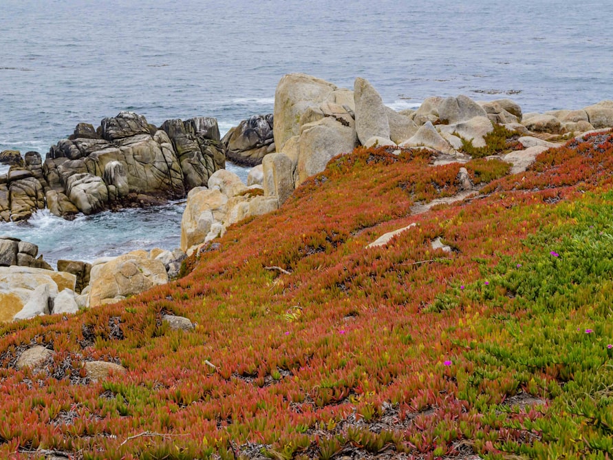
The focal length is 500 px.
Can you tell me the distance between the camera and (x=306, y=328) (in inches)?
418

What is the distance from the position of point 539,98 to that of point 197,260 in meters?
71.8

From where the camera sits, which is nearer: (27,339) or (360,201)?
(27,339)

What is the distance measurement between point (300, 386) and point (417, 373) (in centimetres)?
189

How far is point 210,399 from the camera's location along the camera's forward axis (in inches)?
315

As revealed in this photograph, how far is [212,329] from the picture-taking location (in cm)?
1171

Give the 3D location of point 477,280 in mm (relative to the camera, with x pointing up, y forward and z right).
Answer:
(-1067, 10469, 3603)

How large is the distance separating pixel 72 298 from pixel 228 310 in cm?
1341

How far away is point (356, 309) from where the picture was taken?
11.1 m

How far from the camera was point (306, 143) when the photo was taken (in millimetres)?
31709

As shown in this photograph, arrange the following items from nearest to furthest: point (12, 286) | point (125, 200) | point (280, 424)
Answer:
point (280, 424)
point (12, 286)
point (125, 200)

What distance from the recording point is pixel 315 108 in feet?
119

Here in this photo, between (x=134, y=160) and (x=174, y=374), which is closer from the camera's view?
(x=174, y=374)

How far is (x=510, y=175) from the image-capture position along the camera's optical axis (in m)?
22.8

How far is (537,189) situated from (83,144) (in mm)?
47480

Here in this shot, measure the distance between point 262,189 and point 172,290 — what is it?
75.2 feet

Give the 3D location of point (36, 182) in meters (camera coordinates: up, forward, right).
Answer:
(4.53, 48.47, -25.95)

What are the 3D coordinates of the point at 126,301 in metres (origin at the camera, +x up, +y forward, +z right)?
(-2.01, 14.06, -5.02)

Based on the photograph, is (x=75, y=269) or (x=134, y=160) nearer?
(x=75, y=269)

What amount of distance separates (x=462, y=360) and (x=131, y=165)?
158 feet

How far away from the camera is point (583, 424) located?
17.6ft

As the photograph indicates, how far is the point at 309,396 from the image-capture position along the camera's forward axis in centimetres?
752

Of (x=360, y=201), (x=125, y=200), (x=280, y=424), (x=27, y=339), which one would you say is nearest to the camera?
(x=280, y=424)
